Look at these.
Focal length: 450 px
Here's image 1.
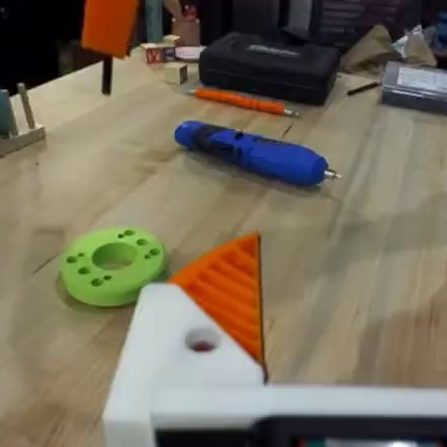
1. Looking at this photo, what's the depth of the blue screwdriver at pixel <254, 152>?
0.555 m
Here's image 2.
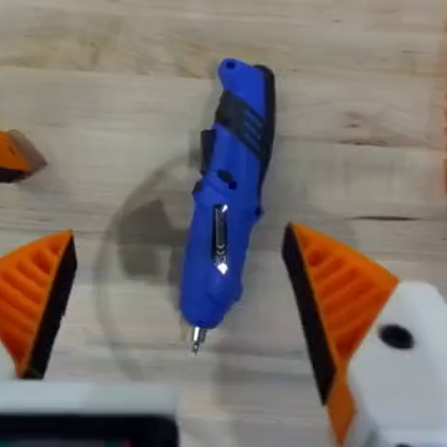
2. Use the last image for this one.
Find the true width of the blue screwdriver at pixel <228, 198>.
0.053 m
